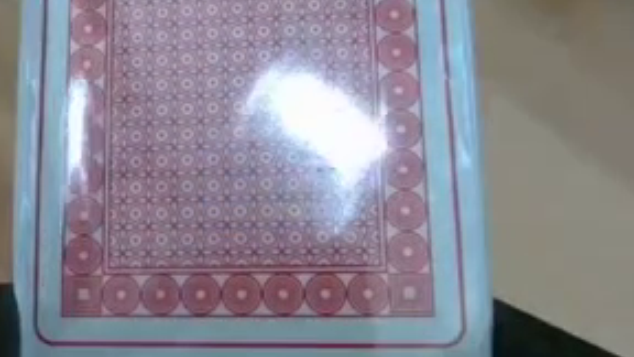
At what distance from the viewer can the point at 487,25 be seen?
0.252 metres

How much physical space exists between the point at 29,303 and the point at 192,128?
32 mm

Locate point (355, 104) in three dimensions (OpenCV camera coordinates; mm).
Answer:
(4, -10, 96)

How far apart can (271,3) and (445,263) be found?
0.134ft

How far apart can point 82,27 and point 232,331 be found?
0.152 ft

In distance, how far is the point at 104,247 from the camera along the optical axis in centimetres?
9.1

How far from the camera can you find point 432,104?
9.6cm

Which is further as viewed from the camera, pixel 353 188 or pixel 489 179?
pixel 489 179

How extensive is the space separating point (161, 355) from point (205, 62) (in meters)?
0.039

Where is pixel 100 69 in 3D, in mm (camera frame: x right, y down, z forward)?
(-30, -15, 95)

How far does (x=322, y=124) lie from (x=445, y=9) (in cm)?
2.2

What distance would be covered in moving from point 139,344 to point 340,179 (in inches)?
1.31

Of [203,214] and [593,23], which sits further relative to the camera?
[593,23]

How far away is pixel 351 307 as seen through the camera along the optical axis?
9.1cm

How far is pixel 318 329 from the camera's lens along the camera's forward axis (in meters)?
0.090

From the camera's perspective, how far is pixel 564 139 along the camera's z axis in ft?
0.814

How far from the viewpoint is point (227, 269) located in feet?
0.299

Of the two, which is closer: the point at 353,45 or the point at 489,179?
the point at 353,45

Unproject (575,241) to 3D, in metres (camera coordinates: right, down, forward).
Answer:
(0.079, 0.020, 0.242)

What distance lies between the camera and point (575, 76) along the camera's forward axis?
253mm

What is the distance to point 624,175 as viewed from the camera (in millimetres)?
248
